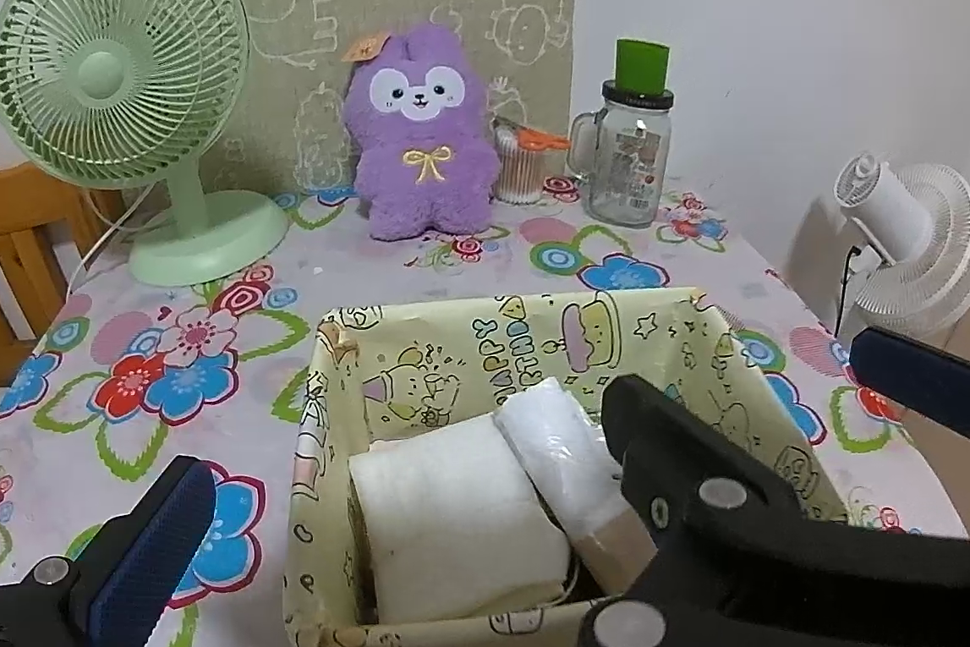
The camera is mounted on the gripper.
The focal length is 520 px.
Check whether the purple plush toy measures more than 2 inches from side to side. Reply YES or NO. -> YES
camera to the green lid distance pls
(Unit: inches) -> Roughly 16.1 inches
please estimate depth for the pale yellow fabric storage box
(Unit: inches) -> Roughly 10.0 inches
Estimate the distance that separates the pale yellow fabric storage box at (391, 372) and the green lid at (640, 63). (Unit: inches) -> Roughly 14.5 inches
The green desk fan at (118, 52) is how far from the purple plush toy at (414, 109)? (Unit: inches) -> Roughly 10.5 inches
